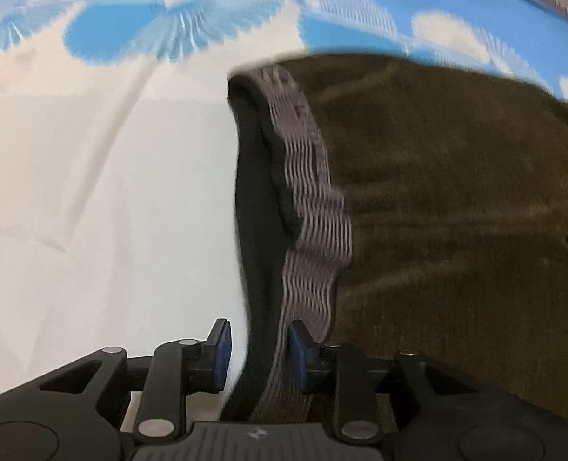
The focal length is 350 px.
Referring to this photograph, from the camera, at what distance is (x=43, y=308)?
18.5cm

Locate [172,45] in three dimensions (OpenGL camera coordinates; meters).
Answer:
(-0.113, 0.195, -0.311)

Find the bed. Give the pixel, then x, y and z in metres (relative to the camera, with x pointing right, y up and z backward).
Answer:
(37, 194), at (-0.191, 0.030, -0.220)

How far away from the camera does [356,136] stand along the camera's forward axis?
21.9cm

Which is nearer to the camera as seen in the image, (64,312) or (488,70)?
(64,312)

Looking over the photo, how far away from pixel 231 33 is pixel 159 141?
168mm

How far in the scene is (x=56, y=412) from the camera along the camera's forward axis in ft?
0.175

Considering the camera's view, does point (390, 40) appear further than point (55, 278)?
Yes

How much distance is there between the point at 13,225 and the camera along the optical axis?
206mm

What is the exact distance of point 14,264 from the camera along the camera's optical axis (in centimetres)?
19.4

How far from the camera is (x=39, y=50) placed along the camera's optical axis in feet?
0.977

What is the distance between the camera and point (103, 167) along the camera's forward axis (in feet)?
0.779

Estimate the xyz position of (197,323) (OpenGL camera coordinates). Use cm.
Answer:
(-5.2, -5.6, -19.9)

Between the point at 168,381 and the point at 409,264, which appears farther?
the point at 409,264

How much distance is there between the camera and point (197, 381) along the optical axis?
91mm

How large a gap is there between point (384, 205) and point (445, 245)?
47 mm

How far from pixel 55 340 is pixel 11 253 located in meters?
0.079

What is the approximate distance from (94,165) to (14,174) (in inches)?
3.15

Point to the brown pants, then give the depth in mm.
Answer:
(479,222), 211 mm
